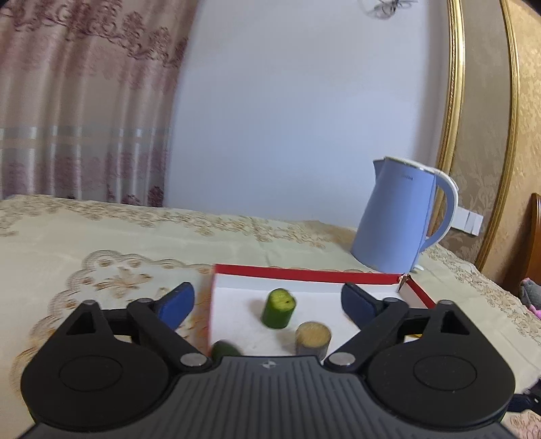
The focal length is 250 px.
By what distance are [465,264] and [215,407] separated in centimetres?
84.9

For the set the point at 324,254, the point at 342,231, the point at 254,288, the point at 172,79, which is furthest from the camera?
the point at 172,79

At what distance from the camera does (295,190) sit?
1.131 meters

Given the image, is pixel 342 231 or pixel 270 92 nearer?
pixel 342 231

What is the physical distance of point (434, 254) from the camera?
654 mm

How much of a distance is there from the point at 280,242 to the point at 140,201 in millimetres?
950

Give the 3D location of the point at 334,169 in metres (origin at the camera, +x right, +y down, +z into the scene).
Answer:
(0.287, -0.239, 1.061)

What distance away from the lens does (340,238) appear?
0.611 metres

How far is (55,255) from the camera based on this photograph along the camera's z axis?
288 mm

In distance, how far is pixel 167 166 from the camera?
1241 millimetres

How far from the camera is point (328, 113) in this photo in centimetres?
98.8

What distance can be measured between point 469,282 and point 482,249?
1.830ft

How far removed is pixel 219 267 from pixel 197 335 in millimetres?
106

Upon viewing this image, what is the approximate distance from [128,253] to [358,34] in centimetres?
118.9

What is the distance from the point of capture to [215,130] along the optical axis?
1.134m

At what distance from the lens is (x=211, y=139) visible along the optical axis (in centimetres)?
115.3

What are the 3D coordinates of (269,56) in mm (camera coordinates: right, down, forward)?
(5, -766, 967)

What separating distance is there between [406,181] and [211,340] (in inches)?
17.04

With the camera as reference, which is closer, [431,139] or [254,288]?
[254,288]

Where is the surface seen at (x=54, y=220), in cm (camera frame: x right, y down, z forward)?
(-43.4, -0.9, 37.8)

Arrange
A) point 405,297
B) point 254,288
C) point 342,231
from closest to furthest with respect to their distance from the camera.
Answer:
1. point 254,288
2. point 405,297
3. point 342,231

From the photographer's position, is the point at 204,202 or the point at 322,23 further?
the point at 204,202

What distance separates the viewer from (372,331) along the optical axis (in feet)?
0.241
